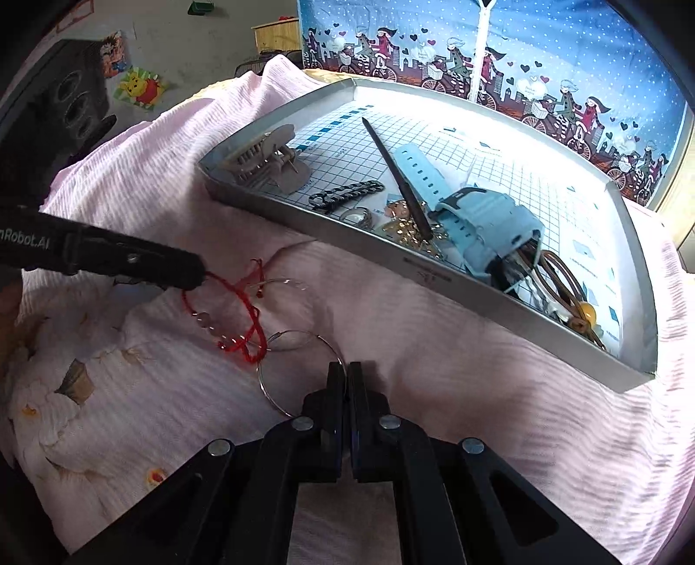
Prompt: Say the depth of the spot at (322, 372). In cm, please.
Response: It's about 10.8 cm away.

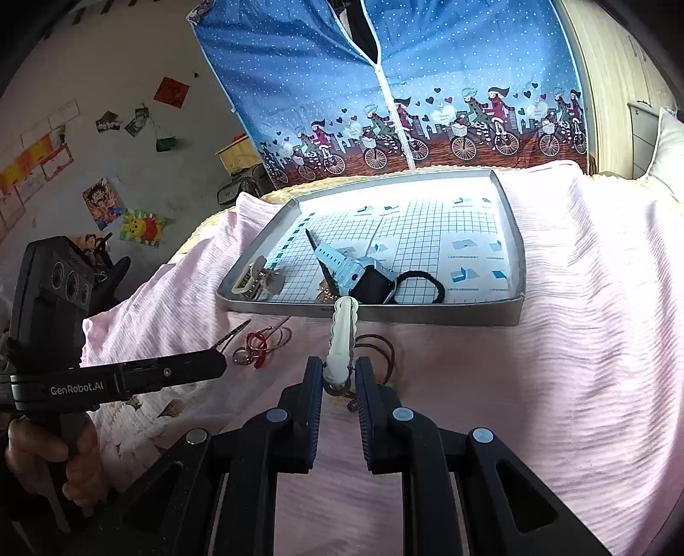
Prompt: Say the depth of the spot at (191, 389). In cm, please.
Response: It's about 21.4 cm away.

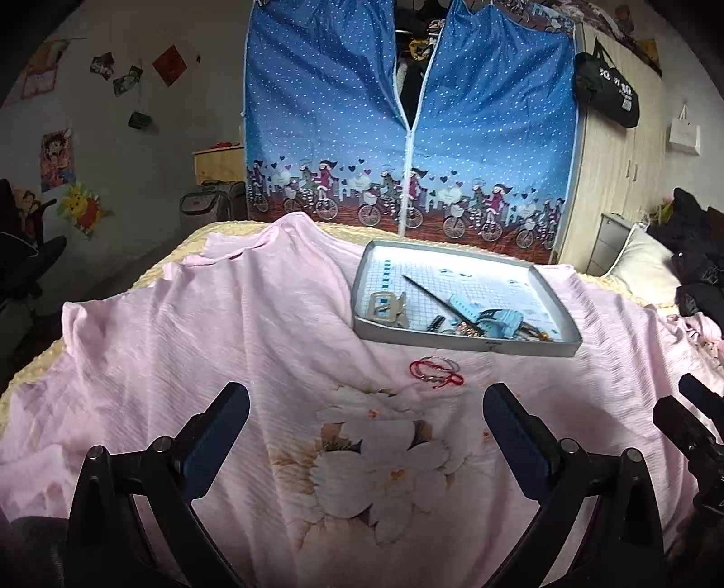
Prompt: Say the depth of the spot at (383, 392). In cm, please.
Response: It's about 28.1 cm away.

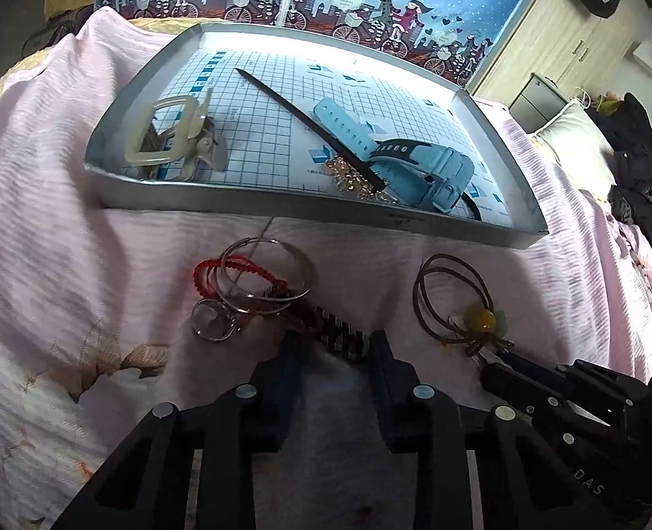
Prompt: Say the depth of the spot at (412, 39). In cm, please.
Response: It's about 68.9 cm away.

